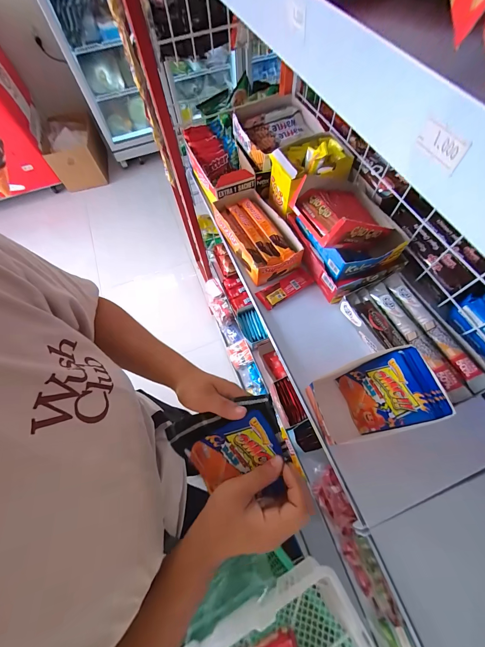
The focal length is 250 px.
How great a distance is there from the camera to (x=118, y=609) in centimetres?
19.5

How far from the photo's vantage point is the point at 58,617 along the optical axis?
159 mm

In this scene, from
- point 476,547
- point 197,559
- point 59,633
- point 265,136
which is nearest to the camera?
point 59,633

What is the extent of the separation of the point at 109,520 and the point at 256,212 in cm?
56.6

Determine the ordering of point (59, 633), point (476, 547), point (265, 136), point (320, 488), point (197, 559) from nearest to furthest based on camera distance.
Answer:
point (59, 633) < point (197, 559) < point (476, 547) < point (265, 136) < point (320, 488)

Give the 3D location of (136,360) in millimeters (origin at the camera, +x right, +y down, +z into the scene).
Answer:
(-157, 56, 378)

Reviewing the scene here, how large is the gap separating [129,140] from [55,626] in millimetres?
2590

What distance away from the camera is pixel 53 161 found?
75.62 inches

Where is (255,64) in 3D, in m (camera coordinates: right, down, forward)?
(0.104, -2.008, 1.974)

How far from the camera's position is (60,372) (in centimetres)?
21.1

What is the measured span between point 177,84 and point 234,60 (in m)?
0.514

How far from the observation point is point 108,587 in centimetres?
19.0

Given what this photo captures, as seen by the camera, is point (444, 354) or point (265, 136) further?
point (265, 136)

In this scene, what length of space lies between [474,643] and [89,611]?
46.8cm

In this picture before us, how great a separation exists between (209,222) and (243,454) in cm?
103.8

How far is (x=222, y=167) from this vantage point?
0.635 metres

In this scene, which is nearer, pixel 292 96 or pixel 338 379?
pixel 338 379

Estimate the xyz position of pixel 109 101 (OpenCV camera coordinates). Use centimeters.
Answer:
(-104.0, -173.7, 199.2)

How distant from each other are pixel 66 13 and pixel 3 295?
2.767m

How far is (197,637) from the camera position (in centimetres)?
58.8

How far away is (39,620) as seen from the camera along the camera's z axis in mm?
151

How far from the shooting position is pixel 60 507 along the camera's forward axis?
18.7 cm

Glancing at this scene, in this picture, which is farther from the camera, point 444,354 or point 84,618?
point 444,354
